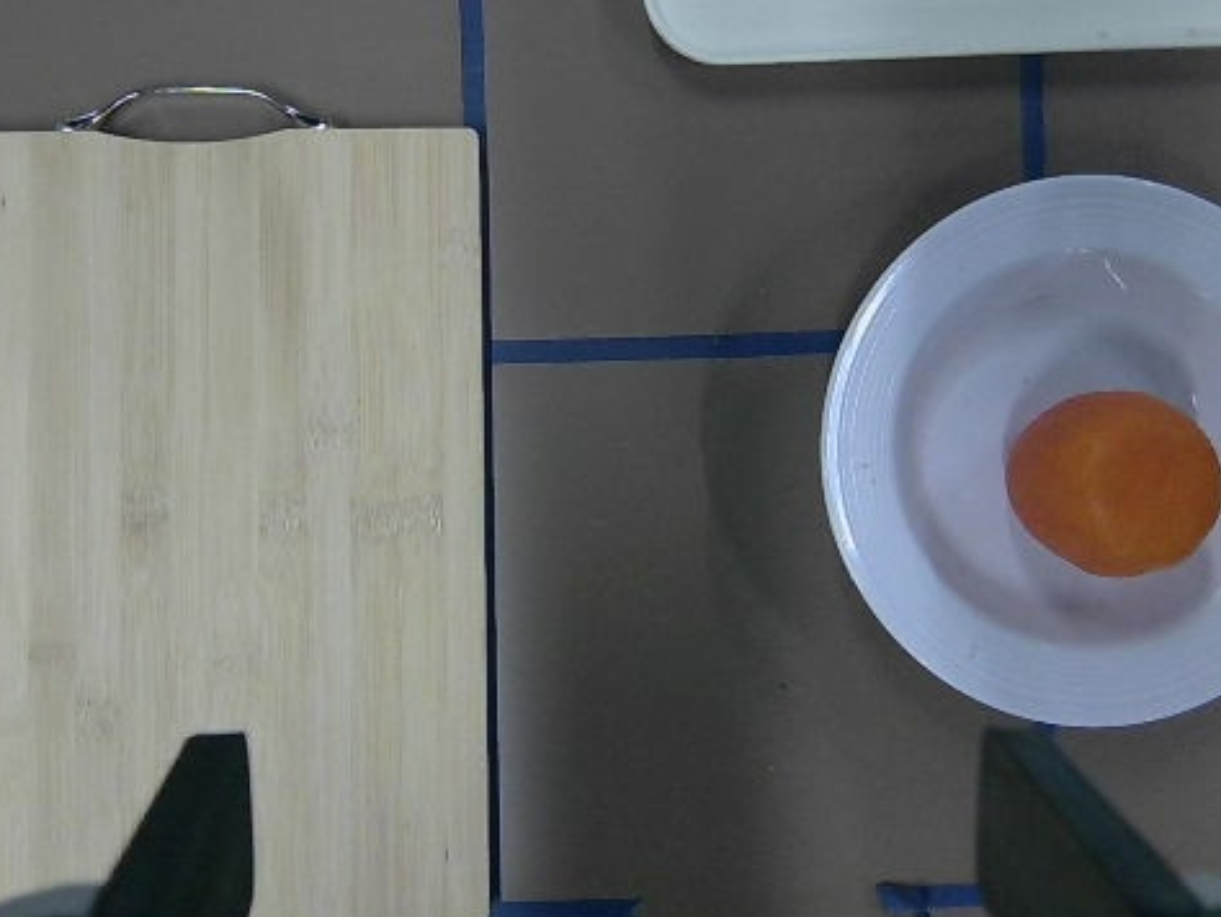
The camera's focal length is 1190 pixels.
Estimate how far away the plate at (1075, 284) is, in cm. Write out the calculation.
Real size ≈ 22.3 cm
Edge pixels: (1075, 176), (1075, 722)
Apparent size = 722 - 176 = 546 px
Depth = focal length * real size / apparent size = 1190 * 22.3 / 546 = 48.6 cm
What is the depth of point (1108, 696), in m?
0.490
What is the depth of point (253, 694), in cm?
50.5
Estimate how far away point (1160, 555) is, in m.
0.452
